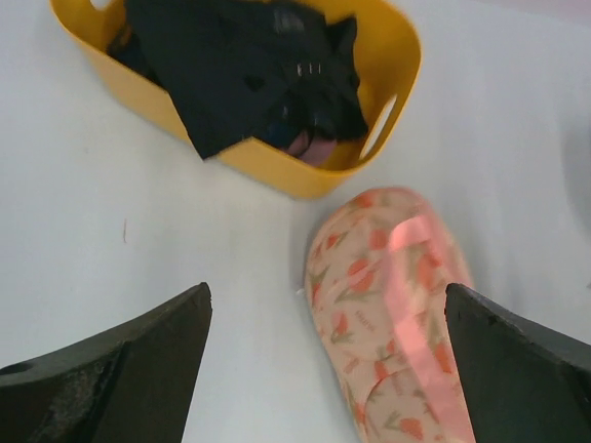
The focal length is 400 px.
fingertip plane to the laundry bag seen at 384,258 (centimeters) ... 12
